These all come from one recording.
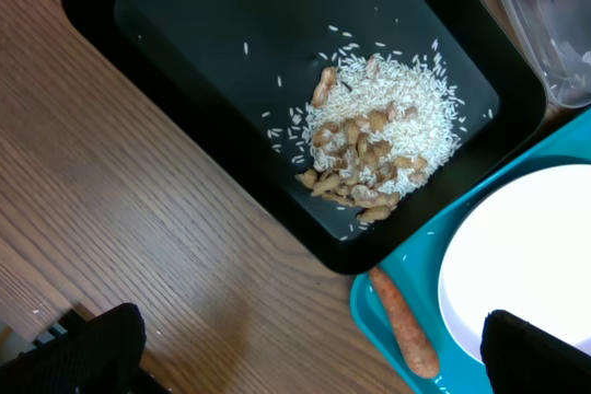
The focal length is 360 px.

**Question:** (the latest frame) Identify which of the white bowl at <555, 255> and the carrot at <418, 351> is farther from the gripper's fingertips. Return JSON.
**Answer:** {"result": "white bowl"}

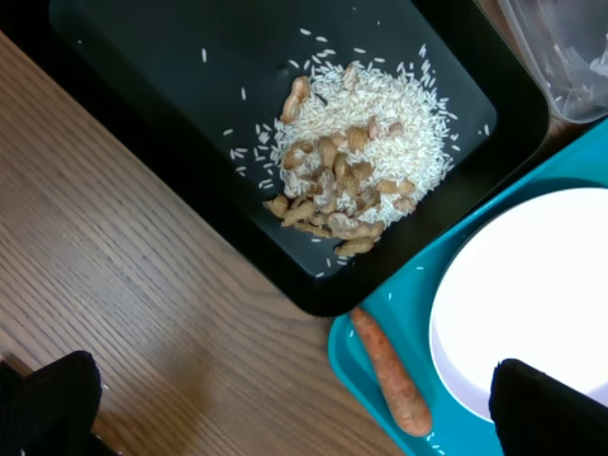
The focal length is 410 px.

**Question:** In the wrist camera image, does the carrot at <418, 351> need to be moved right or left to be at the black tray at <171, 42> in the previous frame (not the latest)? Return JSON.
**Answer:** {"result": "left"}

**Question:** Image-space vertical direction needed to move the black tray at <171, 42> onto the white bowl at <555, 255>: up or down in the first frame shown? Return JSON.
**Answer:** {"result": "down"}

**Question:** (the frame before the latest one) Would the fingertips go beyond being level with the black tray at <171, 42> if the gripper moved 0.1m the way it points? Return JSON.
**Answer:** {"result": false}

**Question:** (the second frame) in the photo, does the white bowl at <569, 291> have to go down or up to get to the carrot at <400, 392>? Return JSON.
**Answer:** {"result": "down"}

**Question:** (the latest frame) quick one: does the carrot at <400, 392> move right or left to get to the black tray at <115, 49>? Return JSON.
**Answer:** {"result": "left"}

